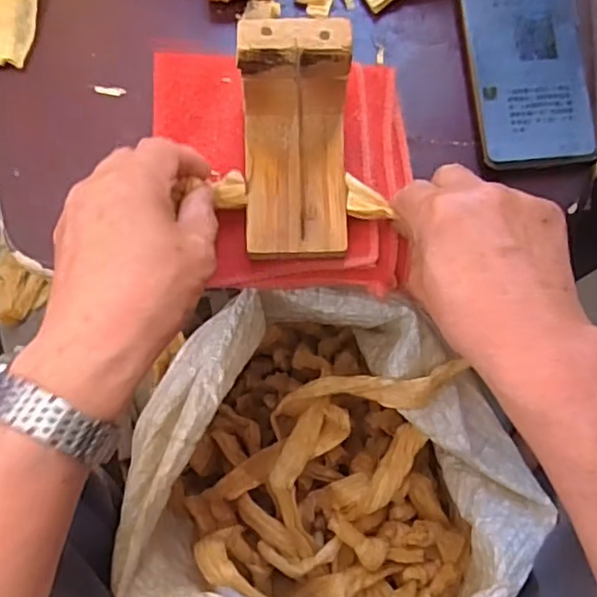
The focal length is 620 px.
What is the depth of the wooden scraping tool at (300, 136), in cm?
34.3
